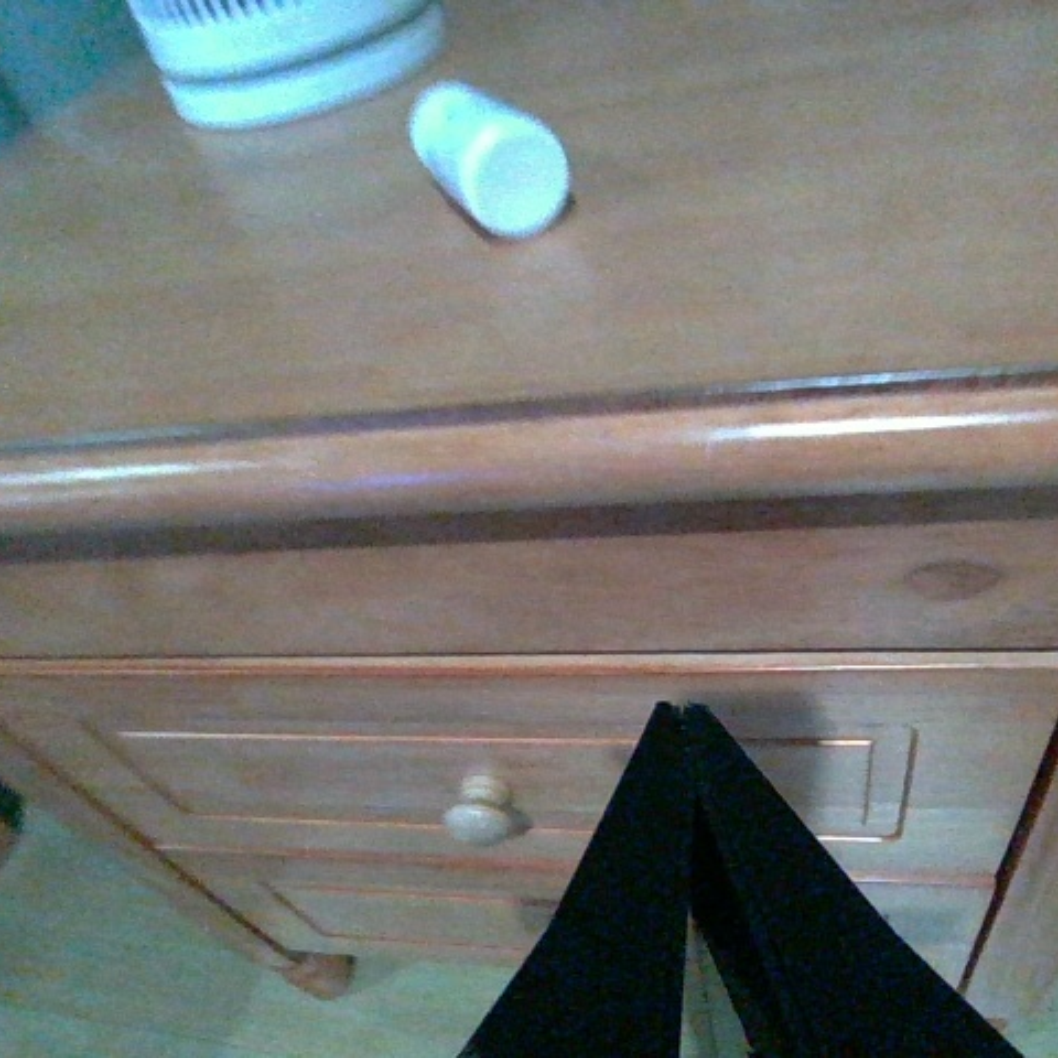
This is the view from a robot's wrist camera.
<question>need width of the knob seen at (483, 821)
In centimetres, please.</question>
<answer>2.3 cm</answer>
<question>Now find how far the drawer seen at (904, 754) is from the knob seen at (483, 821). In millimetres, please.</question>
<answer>139 mm</answer>
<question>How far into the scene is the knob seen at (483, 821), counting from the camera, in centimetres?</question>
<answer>29.8 cm</answer>
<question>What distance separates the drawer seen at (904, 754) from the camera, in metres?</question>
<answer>0.260 m</answer>
